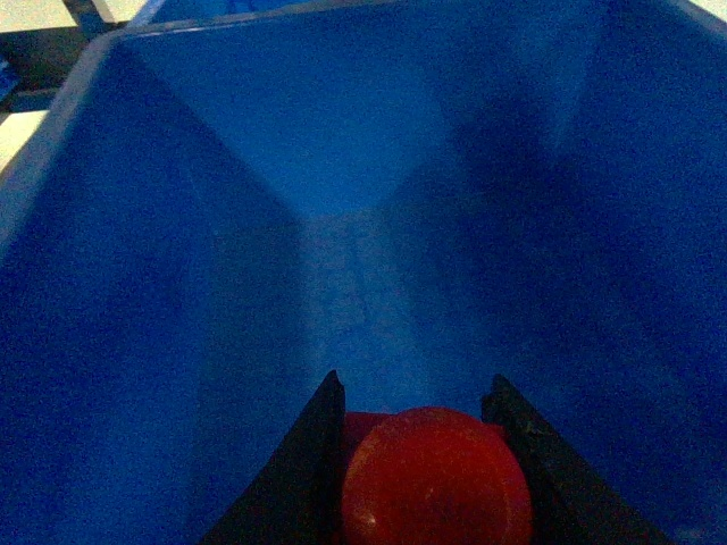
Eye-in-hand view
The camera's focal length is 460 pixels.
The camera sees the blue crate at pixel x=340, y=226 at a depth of 39 cm.
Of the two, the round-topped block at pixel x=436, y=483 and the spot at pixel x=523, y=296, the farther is the spot at pixel x=523, y=296.
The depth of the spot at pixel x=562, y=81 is 34 cm.
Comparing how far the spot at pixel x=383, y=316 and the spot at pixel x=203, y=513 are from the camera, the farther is the spot at pixel x=383, y=316.
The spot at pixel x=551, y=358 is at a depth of 31 cm.
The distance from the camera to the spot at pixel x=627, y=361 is 30 cm.
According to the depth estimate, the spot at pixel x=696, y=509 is 24 cm from the camera.
